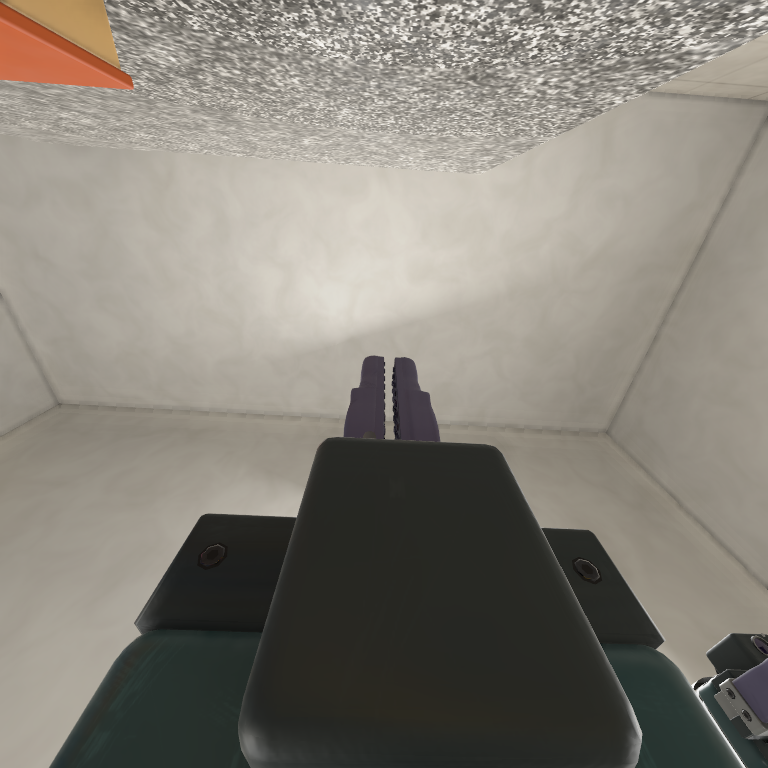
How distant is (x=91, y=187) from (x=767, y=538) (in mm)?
5732

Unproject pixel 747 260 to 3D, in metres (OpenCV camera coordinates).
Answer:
(2.767, -0.940, 2.298)

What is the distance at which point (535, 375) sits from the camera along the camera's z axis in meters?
3.256

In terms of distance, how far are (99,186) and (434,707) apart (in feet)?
12.319

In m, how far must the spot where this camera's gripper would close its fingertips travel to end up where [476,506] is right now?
0.132

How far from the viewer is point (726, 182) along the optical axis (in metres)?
2.421

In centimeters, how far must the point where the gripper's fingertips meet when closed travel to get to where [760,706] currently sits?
29.1

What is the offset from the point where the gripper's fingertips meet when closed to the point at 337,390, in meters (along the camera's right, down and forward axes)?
(-0.521, 0.080, 3.196)

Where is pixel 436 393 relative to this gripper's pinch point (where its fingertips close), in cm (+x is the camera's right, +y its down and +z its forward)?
(58.4, 11.4, 320.4)

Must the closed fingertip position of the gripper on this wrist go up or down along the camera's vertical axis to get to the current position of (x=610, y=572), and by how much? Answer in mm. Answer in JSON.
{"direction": "down", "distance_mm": 42}

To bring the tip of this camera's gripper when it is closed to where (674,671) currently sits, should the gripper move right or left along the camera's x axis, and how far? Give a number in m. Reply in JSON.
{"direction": "right", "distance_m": 0.038}

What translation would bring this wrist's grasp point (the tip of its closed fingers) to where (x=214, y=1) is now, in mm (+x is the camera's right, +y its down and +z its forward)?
(-121, -260, 43)

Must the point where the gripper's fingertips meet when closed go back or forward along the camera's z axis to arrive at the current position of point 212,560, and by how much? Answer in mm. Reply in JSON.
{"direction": "back", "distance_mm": 116}

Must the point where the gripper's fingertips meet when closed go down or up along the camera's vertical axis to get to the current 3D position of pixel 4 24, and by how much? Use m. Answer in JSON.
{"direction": "up", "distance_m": 0.160}

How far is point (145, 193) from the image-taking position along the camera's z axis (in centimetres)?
248.9

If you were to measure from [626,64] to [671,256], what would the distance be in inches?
137.38

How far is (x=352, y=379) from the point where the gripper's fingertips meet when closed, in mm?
3148

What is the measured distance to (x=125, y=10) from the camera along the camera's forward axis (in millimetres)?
228

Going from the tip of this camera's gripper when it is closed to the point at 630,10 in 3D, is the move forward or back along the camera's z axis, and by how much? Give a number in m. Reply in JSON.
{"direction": "forward", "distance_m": 0.025}

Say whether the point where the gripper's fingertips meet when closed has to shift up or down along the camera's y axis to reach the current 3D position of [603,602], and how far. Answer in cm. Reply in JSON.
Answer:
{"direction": "down", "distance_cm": 4.4}
